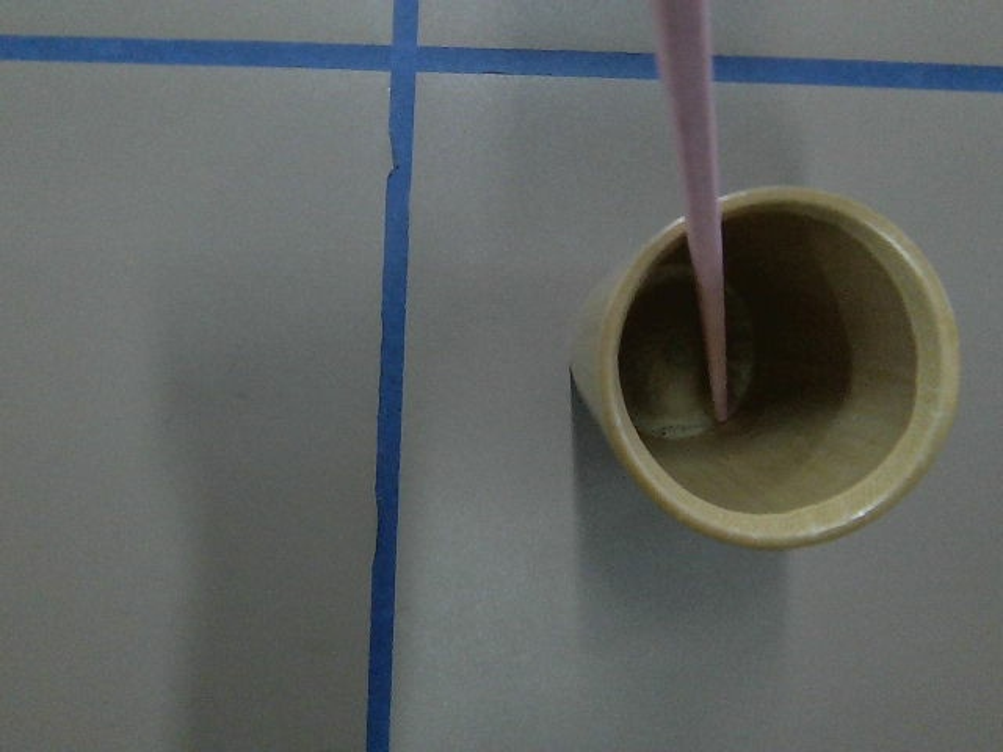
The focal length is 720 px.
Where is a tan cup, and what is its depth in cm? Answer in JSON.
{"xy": [840, 320], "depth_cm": 20.4}
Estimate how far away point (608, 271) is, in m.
0.29
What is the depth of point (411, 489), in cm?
29.8
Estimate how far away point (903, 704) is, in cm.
29.6
